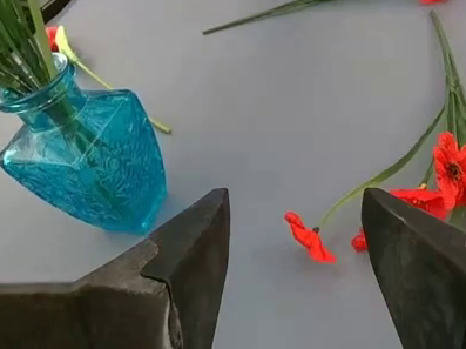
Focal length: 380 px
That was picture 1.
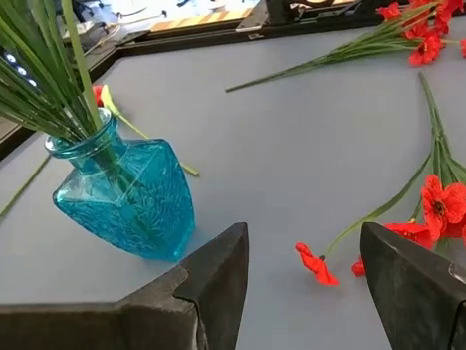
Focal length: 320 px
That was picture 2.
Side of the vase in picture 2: left.
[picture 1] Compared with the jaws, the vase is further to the left in the image.
